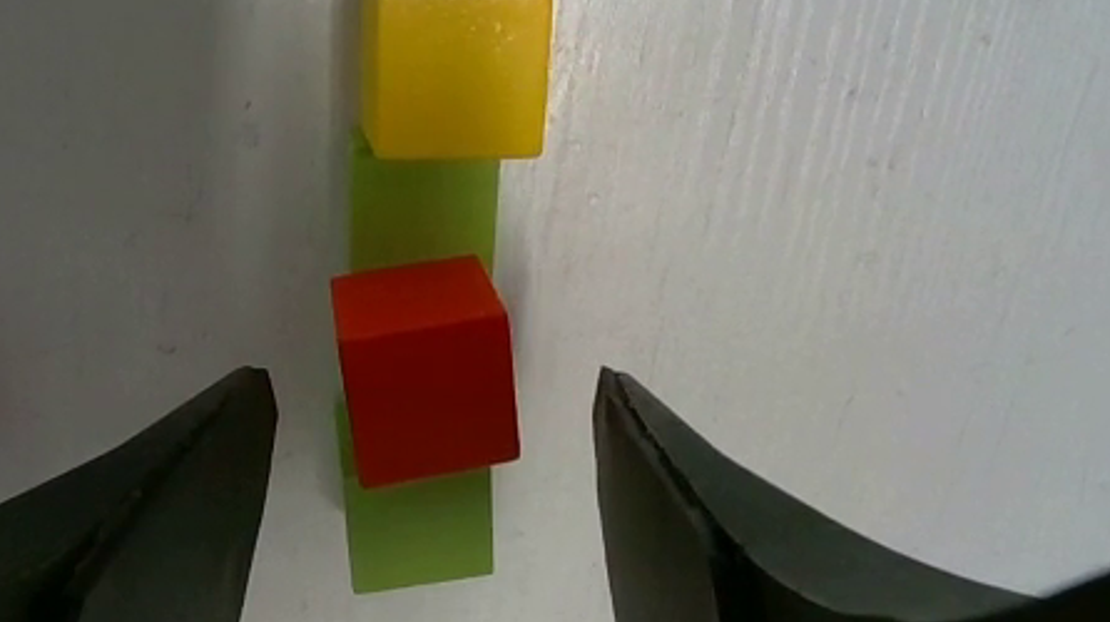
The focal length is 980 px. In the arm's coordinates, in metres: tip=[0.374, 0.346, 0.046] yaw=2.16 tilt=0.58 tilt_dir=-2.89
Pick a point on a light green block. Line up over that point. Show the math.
Light green block: pixel (426, 531)
Spot straight below the gripper: (432, 391)
Gap right in the image: about 0.001 m
Gap up in the image: about -0.029 m
Image right, in the arm's axes = (cos(yaw), sin(yaw)) = (cos(2.16), sin(2.16)) = (-0.556, 0.831)
Image up, in the arm's axes = (-sin(yaw), cos(yaw)) = (-0.831, -0.556)
Move = gap right * image right + gap up * image up = 0.001 * (-0.556, 0.831) + (-0.029) * (-0.831, -0.556) = (0.024, 0.017) m
Target = tip + move = (0.374, 0.346) + (0.024, 0.017) = (0.398, 0.363) m
Distance to move = sqrt(0.024^2 + 0.017^2) = 0.029 m
Lined up before moving (within 0.02 m)? 0.029 >= 0.02, so no
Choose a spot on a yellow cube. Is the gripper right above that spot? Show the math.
Yellow cube: pixel (454, 46)
Spot straight below the gripper: (432, 391)
Gap right in the image: about 0.004 m
Gap up in the image: about 0.051 m
Image right, in the arm's axes = (cos(yaw), sin(yaw)) = (cos(2.16), sin(2.16)) = (-0.556, 0.831)
Image up, in the arm's axes = (-sin(yaw), cos(yaw)) = (-0.831, -0.556)
Move = gap right * image right + gap up * image up = 0.004 * (-0.556, 0.831) + 0.051 * (-0.831, -0.556) = (-0.045, -0.025) m
Target = tip + move = (0.374, 0.346) + (-0.045, -0.025) = (0.329, 0.321) m
Distance to move = sqrt((-0.045)^2 + (-0.025)^2) = 0.051 m
Lined up (within 0.02 m)? 0.051 >= 0.02, so no
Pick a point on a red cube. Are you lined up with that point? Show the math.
Red cube: pixel (419, 329)
Spot straight below the gripper: (432, 391)
Gap right in the image: about -0.002 m
Gap up in the image: about 0.012 m
Image right, in the arm's axes = (cos(yaw), sin(yaw)) = (cos(2.16), sin(2.16)) = (-0.556, 0.831)
Image up, in the arm's axes = (-sin(yaw), cos(yaw)) = (-0.831, -0.556)
Move = gap right * image right + gap up * image up = -0.002 * (-0.556, 0.831) + 0.012 * (-0.831, -0.556) = (-0.009, -0.008) m
Target = tip + move = (0.374, 0.346) + (-0.009, -0.008) = (0.365, 0.338) m
Distance to move = sqrt((-0.009)^2 + (-0.008)^2) = 0.012 m
Lined up (within 0.02 m)? 0.012 < 0.02, so yes
